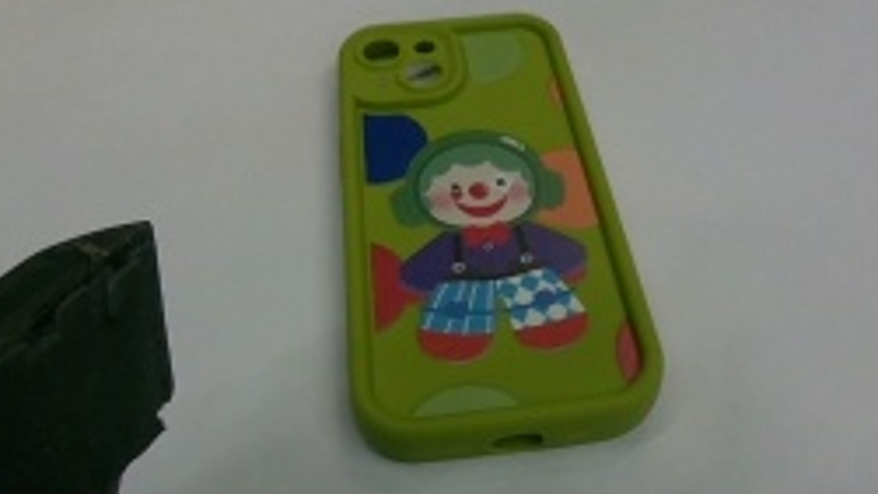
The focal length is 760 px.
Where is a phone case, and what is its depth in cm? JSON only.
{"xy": [508, 359], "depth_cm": 18.4}
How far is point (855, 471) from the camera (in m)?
0.176
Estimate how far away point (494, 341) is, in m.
0.187
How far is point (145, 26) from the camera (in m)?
0.284
